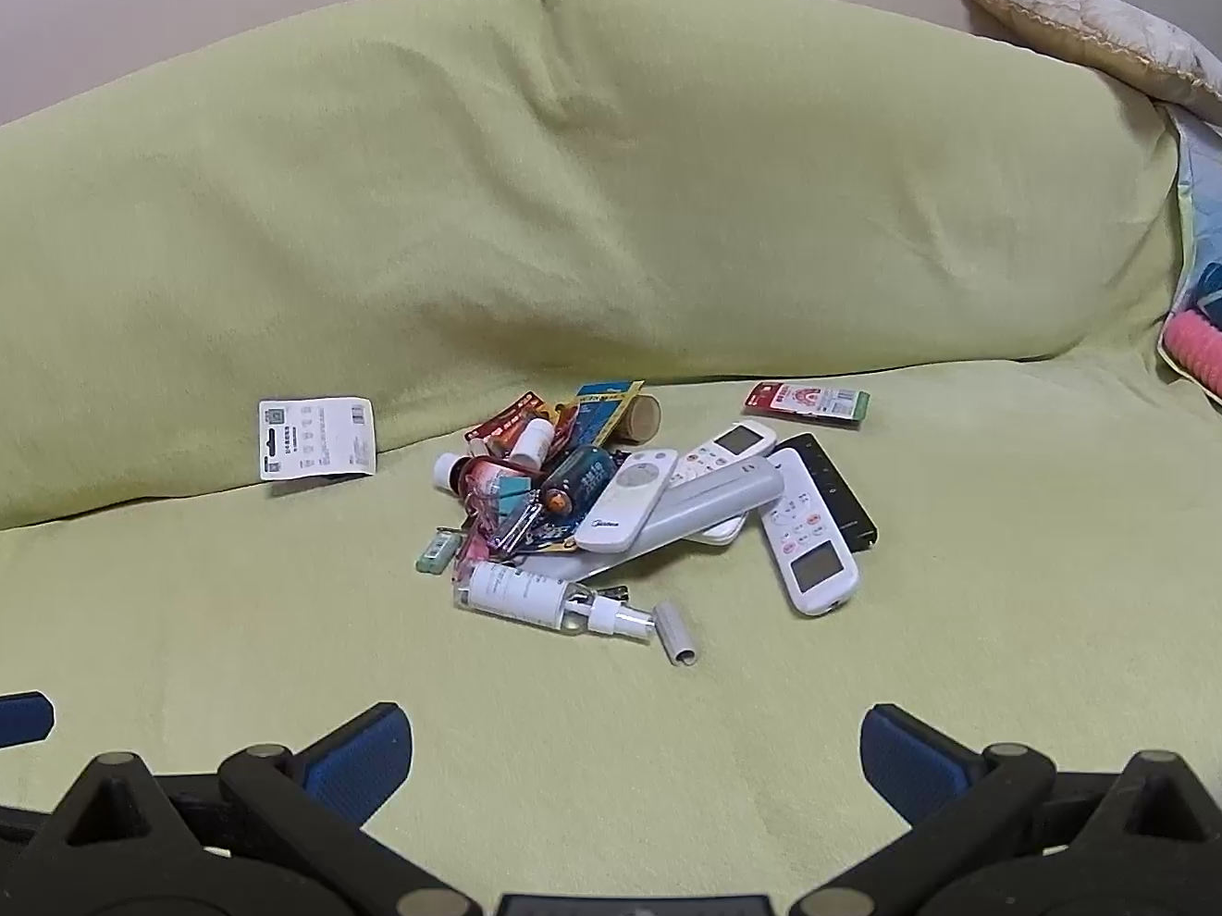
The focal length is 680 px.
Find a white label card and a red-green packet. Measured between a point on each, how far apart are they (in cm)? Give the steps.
White label card: pixel (315, 438), depth ~ 60.3 cm
Red-green packet: pixel (806, 401), depth ~ 64.5 cm
Offset in the image plane ~ 47.8 cm
Depth offset = 64.5 - 60.3 = 4.2 cm
Distance = sqrt(offset in the image plane**2 + depth offset**2) = sqrt(47.8**2 + 4.2**2) = 48.0 cm
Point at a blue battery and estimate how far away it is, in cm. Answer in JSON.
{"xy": [579, 482], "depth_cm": 51.2}
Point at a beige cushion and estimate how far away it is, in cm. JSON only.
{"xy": [1114, 43], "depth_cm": 57.1}
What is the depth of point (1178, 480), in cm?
53.6
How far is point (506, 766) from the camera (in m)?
0.34
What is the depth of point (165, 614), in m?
0.45
